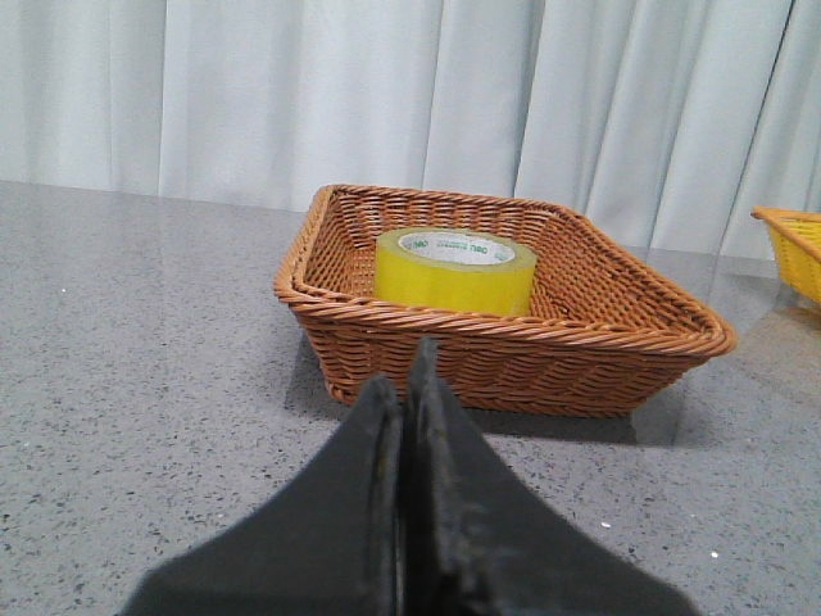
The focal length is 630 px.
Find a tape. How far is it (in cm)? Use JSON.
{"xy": [468, 270], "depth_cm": 38.7}
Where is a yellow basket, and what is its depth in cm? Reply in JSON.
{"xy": [793, 230], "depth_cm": 60.5}
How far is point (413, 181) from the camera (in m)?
0.776
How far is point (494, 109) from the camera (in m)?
0.755
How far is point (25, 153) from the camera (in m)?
0.752
